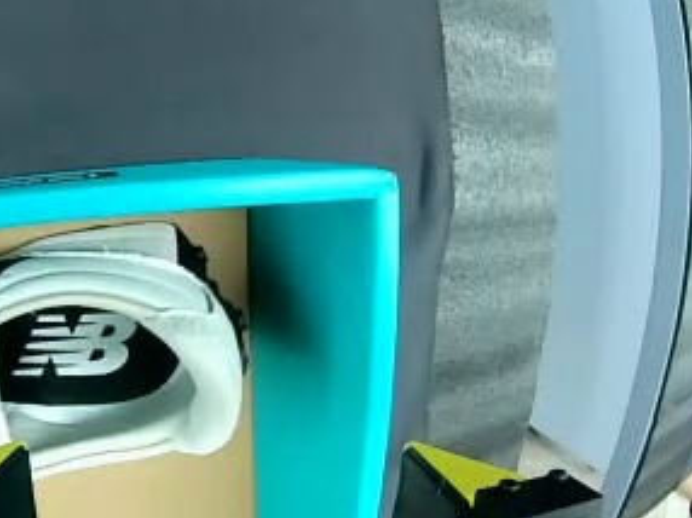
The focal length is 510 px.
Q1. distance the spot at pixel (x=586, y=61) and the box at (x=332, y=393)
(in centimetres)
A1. 66.8 cm

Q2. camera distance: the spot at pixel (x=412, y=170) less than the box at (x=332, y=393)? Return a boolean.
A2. false

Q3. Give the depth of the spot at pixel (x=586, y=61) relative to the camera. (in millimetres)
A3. 645 mm

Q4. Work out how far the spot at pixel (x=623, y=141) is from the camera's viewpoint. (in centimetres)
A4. 62.2 cm

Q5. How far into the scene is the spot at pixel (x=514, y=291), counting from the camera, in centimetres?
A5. 38.9 cm

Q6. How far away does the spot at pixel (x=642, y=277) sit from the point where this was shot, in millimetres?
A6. 624 mm

